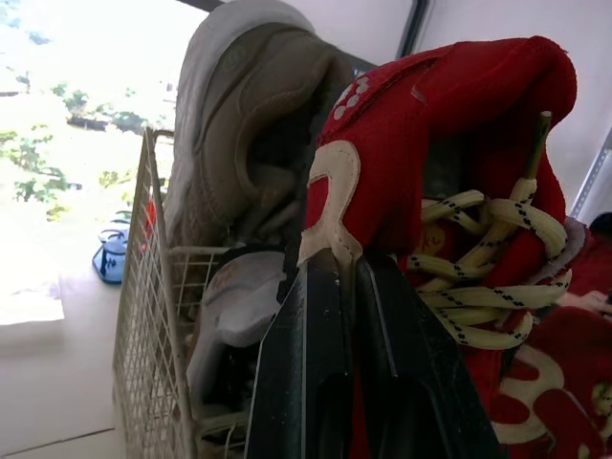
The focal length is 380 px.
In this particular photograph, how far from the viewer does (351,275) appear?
8.7 cm

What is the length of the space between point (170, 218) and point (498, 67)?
6.81 inches

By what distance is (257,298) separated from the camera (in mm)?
157

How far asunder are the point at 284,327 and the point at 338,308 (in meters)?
0.011

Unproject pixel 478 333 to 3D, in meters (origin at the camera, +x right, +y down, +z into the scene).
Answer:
(0.049, 0.030, 0.105)

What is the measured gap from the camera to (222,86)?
18.6cm

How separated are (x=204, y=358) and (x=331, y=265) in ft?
0.321

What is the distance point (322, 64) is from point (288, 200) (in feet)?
0.238

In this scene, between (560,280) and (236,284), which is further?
(236,284)

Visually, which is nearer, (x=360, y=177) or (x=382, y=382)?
(x=382, y=382)

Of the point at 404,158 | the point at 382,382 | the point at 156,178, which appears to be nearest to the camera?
the point at 382,382

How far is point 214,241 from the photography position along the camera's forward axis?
20.5 cm

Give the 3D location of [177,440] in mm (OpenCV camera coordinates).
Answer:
(-56, 91, 160)

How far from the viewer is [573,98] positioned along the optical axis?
10.2 centimetres

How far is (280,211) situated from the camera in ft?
0.695

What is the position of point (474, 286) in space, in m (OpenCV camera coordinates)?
(0.050, 0.017, 0.112)

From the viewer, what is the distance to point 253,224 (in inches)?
8.28

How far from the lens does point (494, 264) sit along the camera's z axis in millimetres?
113

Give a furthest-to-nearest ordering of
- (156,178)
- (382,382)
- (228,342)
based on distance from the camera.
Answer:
1. (156,178)
2. (228,342)
3. (382,382)

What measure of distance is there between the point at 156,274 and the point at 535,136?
176 millimetres

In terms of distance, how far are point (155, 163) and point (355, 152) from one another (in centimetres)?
16.4

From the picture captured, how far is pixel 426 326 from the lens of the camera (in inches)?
2.65

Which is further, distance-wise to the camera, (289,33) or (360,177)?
(289,33)
